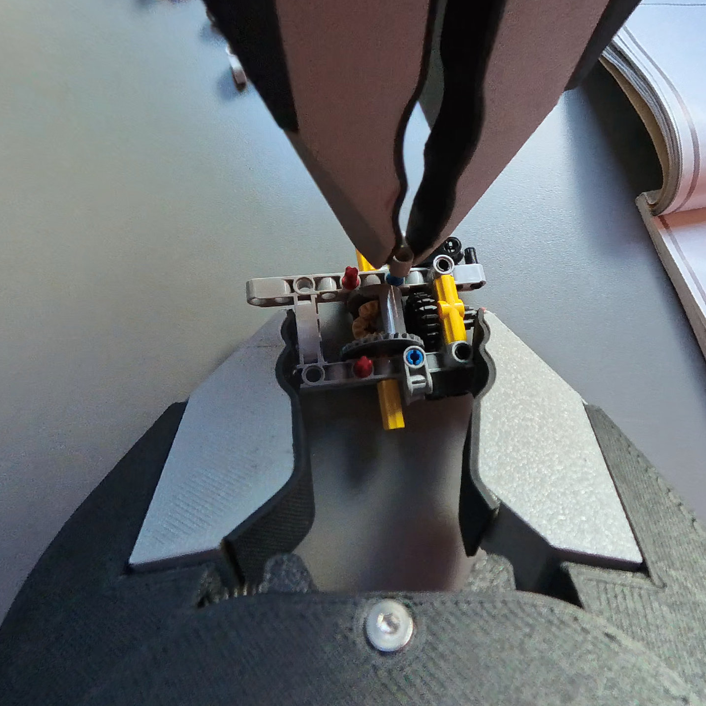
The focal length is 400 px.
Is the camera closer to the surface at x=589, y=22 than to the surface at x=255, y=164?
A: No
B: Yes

B

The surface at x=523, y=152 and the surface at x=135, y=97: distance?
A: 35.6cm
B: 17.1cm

B

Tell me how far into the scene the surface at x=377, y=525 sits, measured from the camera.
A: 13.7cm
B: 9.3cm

A

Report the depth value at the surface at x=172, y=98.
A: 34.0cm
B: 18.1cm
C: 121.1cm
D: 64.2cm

B

